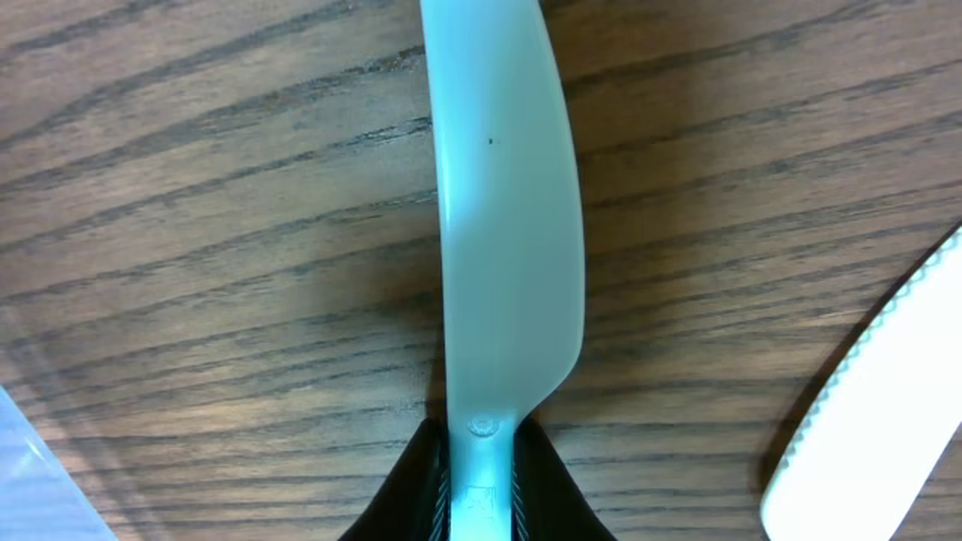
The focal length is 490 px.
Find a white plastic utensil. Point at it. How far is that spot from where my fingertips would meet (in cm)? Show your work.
Where the fingertips would meet: pixel (475, 447), depth: about 9.5 cm
White plastic utensil: pixel (513, 242), depth: about 7.5 cm
Ahead = object depth - fingertip depth = 7.5 - 9.5 = -2.0 cm
Right of the fingertips: about 0.6 cm
Down from the fingertips: about -3.9 cm
Total distance = sqrt(ahead^2 + right^2 + down^2) = sqrt((-2.0)^2 + 0.6^2 + (-3.9)^2) = 4.4 cm
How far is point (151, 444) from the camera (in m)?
0.103
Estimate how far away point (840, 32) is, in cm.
6.4
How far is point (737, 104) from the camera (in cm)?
6.9
